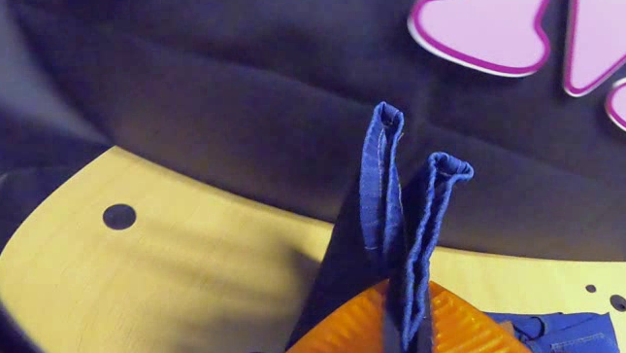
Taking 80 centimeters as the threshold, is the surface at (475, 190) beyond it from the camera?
nope
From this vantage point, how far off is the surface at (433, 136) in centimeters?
I'd estimate 28.3 centimeters.
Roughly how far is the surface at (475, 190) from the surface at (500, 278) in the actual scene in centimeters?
Best guess: 22.2 centimeters.
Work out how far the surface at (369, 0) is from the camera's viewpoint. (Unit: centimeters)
Approximately 19.6 centimeters.
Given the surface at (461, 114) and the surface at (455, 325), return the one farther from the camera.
The surface at (461, 114) is the farther one.
